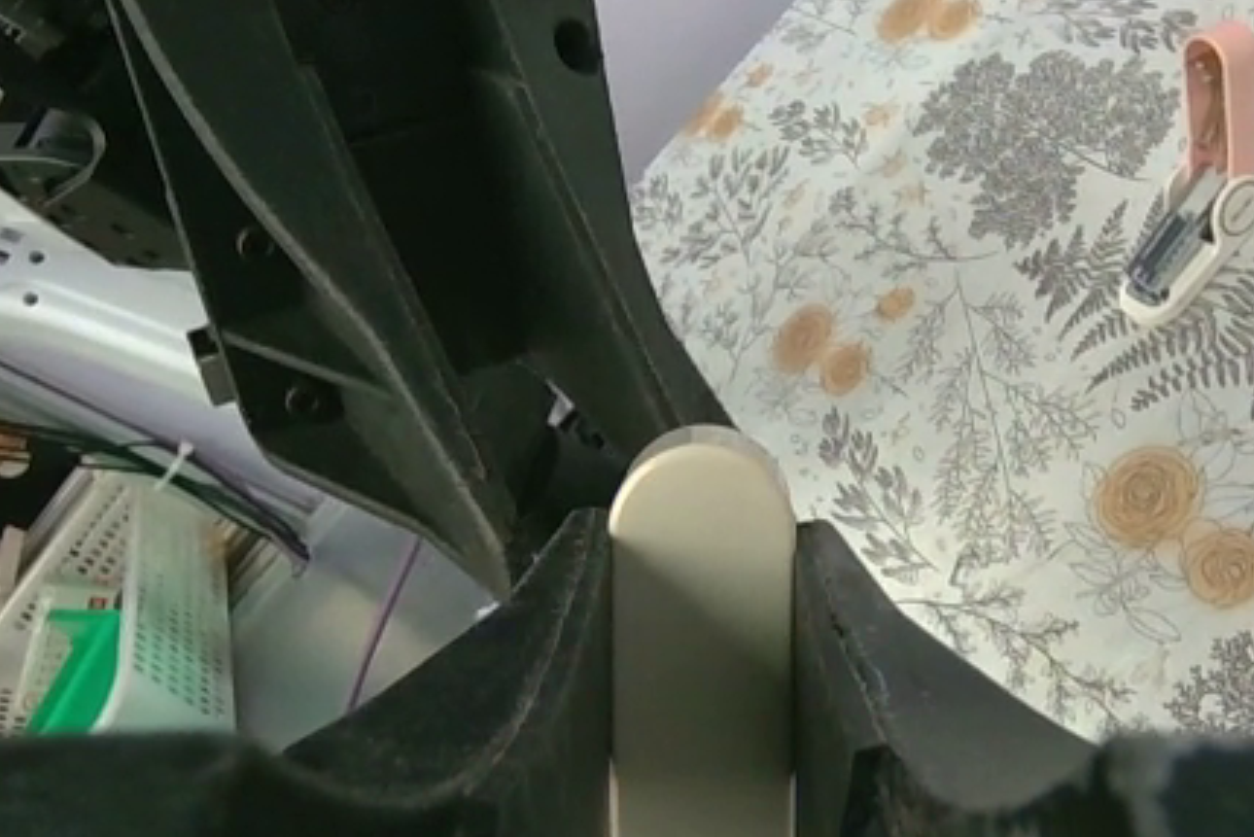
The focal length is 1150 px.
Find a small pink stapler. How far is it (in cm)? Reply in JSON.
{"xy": [1217, 199], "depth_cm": 42.0}
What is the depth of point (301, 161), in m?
0.167
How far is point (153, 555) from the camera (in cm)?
85.5
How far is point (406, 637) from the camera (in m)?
0.704
